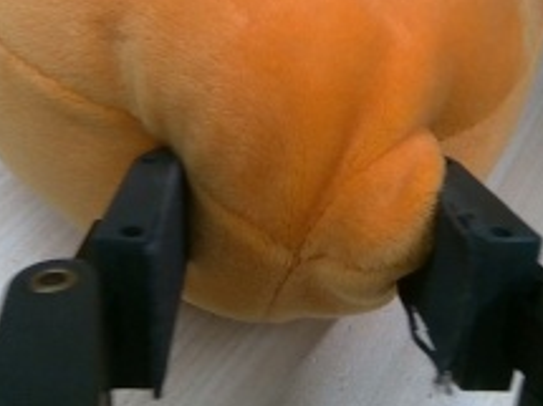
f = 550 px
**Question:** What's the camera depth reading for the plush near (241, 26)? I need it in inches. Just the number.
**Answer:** 3.0

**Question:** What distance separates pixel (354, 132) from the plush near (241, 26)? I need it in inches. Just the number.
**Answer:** 0.9

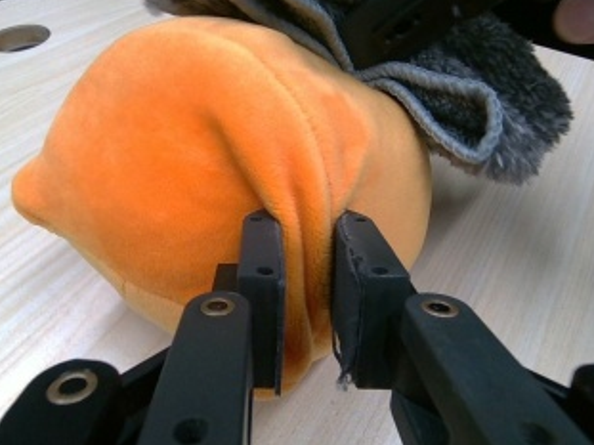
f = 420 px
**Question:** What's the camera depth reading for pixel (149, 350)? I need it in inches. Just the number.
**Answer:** 6.2

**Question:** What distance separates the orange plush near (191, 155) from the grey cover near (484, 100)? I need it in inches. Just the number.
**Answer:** 4.1

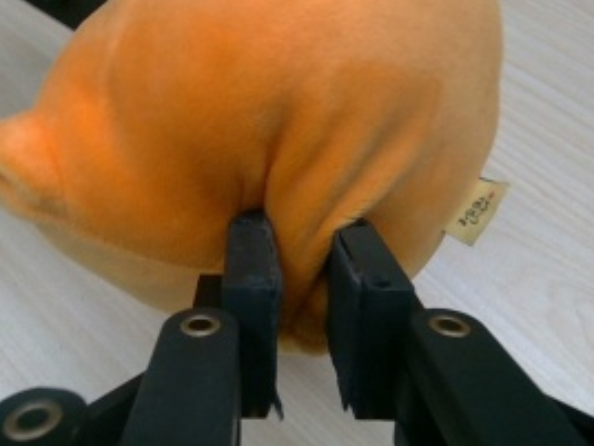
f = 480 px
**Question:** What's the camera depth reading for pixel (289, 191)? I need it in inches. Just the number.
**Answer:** 3.3

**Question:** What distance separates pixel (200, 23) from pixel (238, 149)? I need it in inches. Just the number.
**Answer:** 0.8

